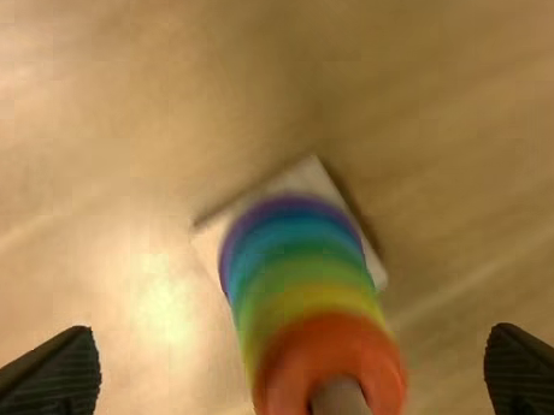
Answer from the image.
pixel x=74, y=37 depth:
25.1 cm.
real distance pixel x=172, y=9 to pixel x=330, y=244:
15.8 cm.
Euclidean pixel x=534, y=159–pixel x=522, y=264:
6.7 cm.
